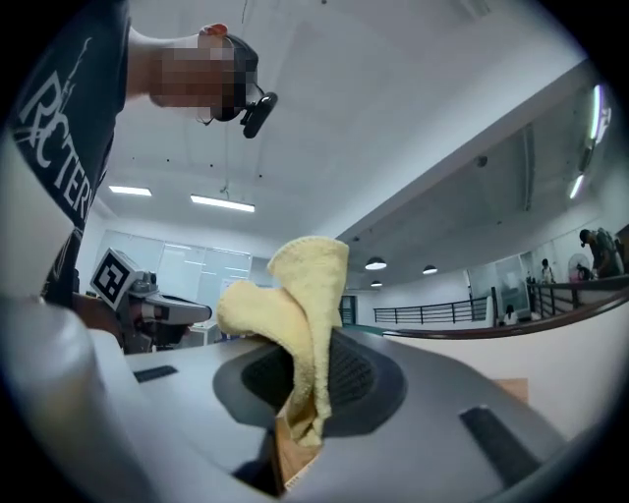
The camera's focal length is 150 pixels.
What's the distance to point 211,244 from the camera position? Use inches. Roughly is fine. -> 117
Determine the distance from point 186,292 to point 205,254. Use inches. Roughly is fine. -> 36
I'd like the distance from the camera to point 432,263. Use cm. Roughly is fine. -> 428
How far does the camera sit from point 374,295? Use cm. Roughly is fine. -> 671
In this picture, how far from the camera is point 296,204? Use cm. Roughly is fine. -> 356
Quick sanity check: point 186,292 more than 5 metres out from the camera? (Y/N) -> N
